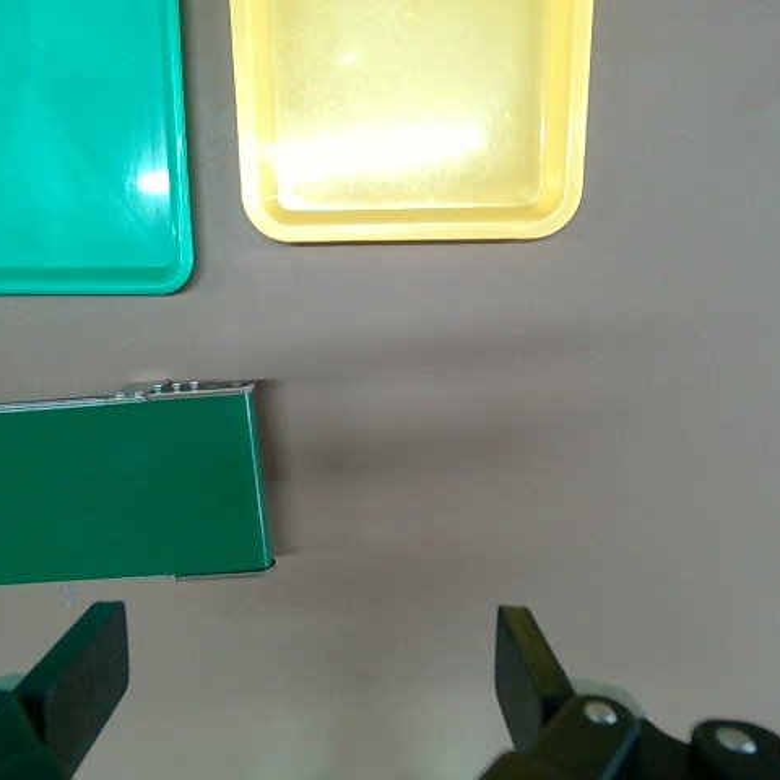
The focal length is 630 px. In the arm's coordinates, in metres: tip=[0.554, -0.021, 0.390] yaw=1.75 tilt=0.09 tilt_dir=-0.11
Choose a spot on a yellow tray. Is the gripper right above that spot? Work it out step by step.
Yellow tray: at (400, 121)
Spot straight below the gripper: (354, 370)
Offset right in the image ≈ 0.041 m
Offset up in the image ≈ 0.203 m
Image right, in the arm's axes = (cos(yaw), sin(yaw)) = (cos(1.75), sin(1.75)) = (-0.178, 0.984)
Image up, in the arm's axes = (-sin(yaw), cos(yaw)) = (-0.984, -0.178)
Move = offset right · image right + offset up · image up = 0.041 · (-0.178, 0.984) + 0.203 · (-0.984, -0.178) = (-0.207, 0.004) m
Goal = tip + move = (0.554, -0.021) + (-0.207, 0.004) = (0.347, -0.017) m
Length of the move = √((-0.207)² + 0.004²) = 0.207 m
Lined up (within 0.02 m)? 0.207 ≥ 0.02, so no
